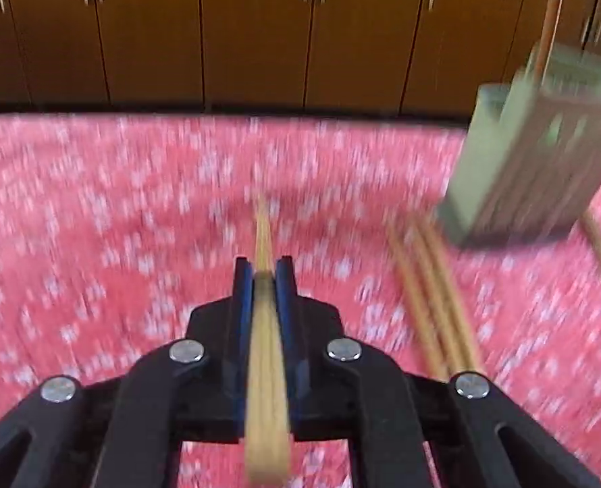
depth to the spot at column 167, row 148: 344 millimeters.
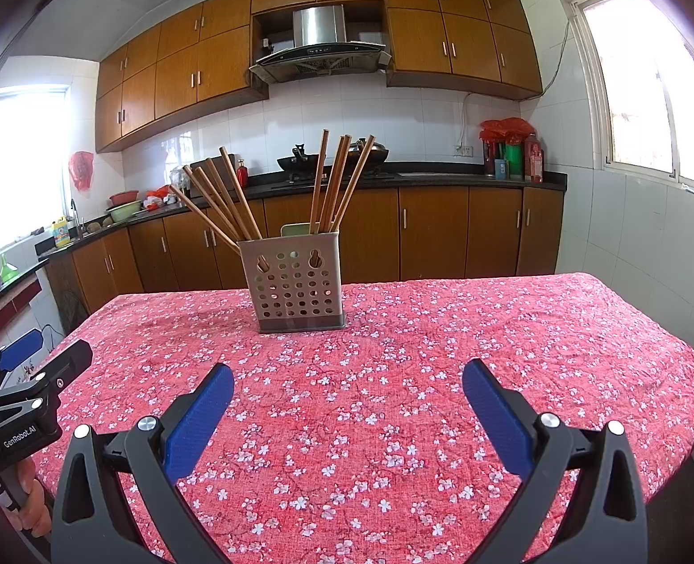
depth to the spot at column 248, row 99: 1589 millimeters.
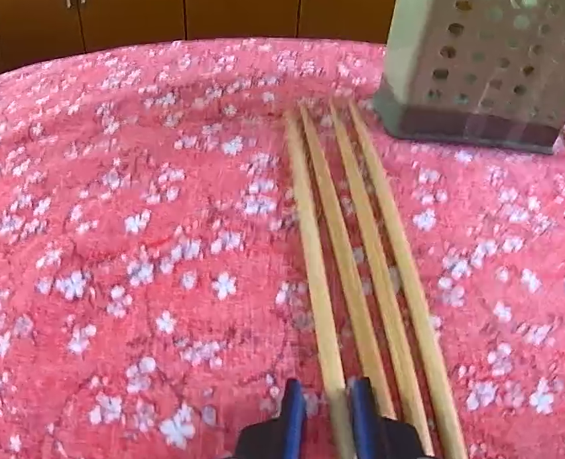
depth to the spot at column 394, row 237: 165 millimeters.
